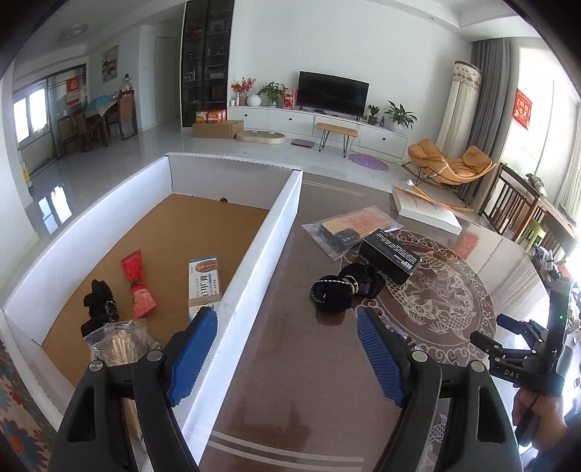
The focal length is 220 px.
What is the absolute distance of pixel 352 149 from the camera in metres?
2.584

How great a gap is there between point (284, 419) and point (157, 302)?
0.224 metres

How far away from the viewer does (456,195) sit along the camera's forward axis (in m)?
2.084

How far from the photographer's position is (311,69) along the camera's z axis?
84.83 inches

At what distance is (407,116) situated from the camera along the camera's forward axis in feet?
7.092

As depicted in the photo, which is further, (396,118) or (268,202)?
(396,118)

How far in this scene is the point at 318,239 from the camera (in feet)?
1.304

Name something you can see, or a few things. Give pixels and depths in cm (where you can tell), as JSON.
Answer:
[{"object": "red sachet", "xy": [139, 287], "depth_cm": 25.8}, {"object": "black scrunchie", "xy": [97, 296], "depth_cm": 20.0}, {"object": "blue-and-white carton", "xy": [205, 281], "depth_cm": 27.8}, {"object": "white box", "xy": [261, 232], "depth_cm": 24.6}, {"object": "worktop", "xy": [291, 392], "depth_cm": 21.2}, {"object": "flat clear bag", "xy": [350, 231]}]

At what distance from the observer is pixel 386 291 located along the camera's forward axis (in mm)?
330

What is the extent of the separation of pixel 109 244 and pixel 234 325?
0.328 meters

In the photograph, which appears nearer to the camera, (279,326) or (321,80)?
(279,326)

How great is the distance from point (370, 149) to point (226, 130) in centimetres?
186.4

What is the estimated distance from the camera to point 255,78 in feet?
7.774

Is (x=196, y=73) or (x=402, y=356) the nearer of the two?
(x=402, y=356)

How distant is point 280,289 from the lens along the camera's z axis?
318 mm

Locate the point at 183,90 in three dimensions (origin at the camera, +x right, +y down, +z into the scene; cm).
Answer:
(-155.4, -247.1, 250.2)

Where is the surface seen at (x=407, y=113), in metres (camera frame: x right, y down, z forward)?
(1.586, -1.789, 2.149)

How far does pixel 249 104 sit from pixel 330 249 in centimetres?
297.4
